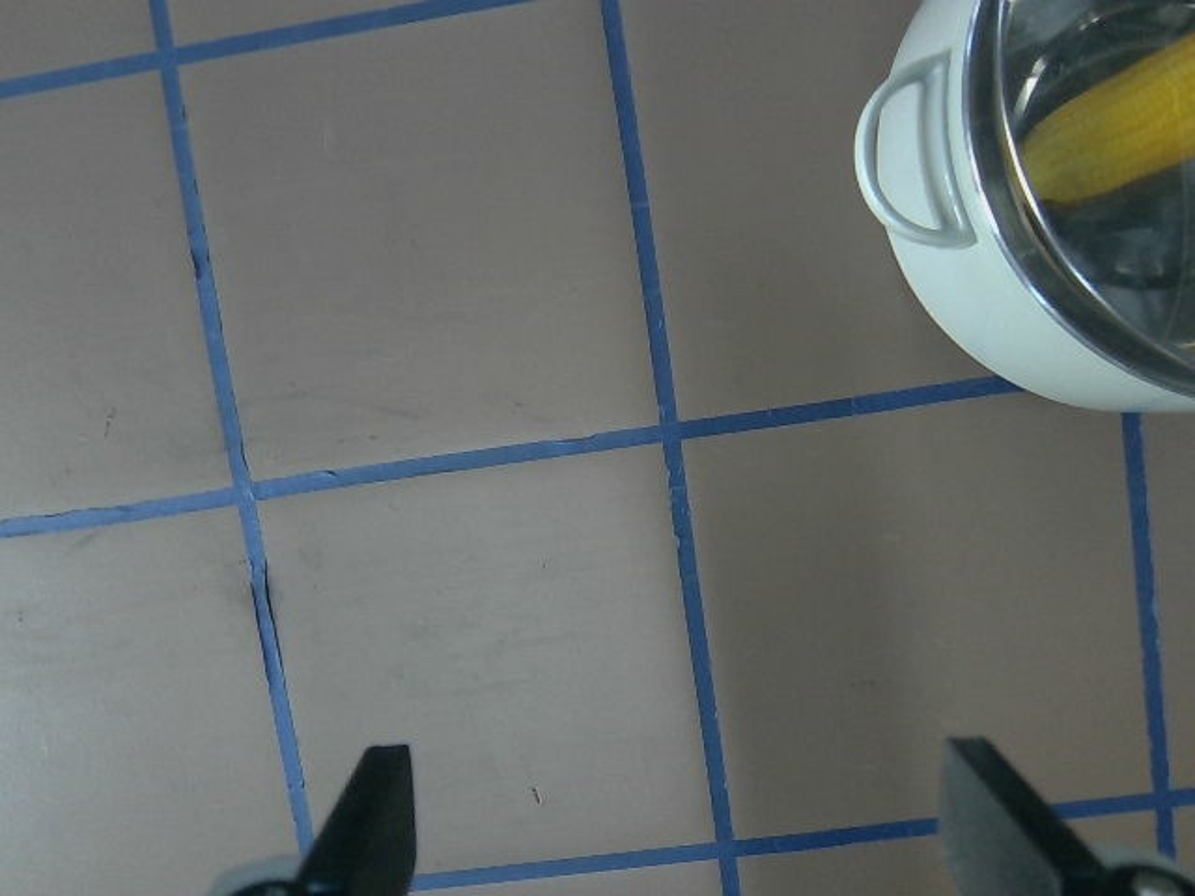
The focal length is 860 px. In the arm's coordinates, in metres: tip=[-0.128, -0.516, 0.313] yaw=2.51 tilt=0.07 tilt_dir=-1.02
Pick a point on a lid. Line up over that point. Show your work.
Lid: pixel (1080, 84)
Going straight down, the gripper lands at: (663, 511)
Error right in the image ≈ 0.183 m
Error up in the image ≈ 0.199 m
Image right, in the arm's axes = (cos(yaw), sin(yaw)) = (cos(2.51), sin(2.51)) = (-0.807, 0.590)
Image up, in the arm's axes = (-sin(yaw), cos(yaw)) = (-0.590, -0.807)
Move = error right * image right + error up * image up = 0.183 * (-0.807, 0.590) + 0.199 * (-0.590, -0.807) = (-0.265, -0.053) m
New position = tip + move = (-0.128, -0.516) + (-0.265, -0.053) = (-0.393, -0.569) m
Length of the move = sqrt((-0.265)^2 + (-0.053)^2) = 0.270 m
Lined up already (within 0.02 m)? 0.270 >= 0.02, so no
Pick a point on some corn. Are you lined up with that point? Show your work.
Corn: pixel (1123, 131)
Going straight down, the gripper lands at: (663, 511)
Error right in the image ≈ 0.189 m
Error up in the image ≈ 0.172 m
Image right, in the arm's axes = (cos(yaw), sin(yaw)) = (cos(2.51), sin(2.51)) = (-0.807, 0.590)
Image up, in the arm's axes = (-sin(yaw), cos(yaw)) = (-0.590, -0.807)
Move = error right * image right + error up * image up = 0.189 * (-0.807, 0.590) + 0.172 * (-0.590, -0.807) = (-0.254, -0.027) m
New position = tip + move = (-0.128, -0.516) + (-0.254, -0.027) = (-0.382, -0.543) m
Length of the move = sqrt((-0.254)^2 + (-0.027)^2) = 0.255 m
Lined up (within 0.02 m)? 0.255 >= 0.02, so no
